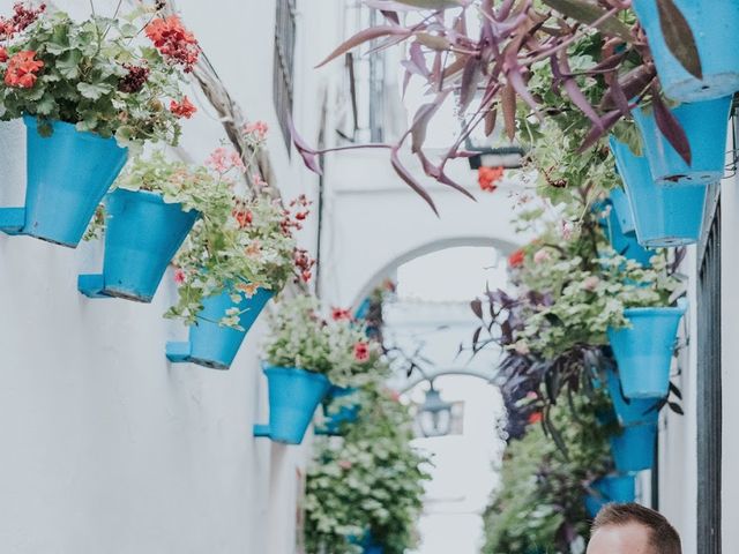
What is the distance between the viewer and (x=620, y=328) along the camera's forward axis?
4648mm

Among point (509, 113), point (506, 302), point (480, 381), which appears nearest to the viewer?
point (509, 113)

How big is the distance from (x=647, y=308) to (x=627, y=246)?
550 millimetres

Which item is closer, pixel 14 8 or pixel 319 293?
pixel 14 8

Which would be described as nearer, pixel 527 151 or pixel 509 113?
pixel 509 113

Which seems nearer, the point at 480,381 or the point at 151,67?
the point at 151,67

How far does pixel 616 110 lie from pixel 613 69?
63mm

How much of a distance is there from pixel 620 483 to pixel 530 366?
184 centimetres

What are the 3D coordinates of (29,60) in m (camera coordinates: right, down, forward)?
(-0.64, -0.40, 2.47)

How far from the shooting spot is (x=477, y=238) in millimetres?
9117

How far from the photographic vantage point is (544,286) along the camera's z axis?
222 inches

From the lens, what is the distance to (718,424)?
12.3 feet

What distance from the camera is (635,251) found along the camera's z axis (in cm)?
520

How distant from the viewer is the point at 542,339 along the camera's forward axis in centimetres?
506

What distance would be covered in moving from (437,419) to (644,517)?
866 cm

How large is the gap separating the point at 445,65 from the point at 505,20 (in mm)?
129

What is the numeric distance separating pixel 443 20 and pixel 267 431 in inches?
159

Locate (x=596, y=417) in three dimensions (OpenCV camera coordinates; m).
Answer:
(1.11, 0.69, 6.48)

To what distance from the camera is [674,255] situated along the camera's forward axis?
5391 mm

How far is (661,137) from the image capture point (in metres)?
2.11

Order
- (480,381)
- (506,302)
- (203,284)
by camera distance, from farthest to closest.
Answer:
(480,381), (506,302), (203,284)

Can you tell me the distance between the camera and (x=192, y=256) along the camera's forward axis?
11.3 ft

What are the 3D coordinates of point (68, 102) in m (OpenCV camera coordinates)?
(-0.59, -0.34, 2.61)
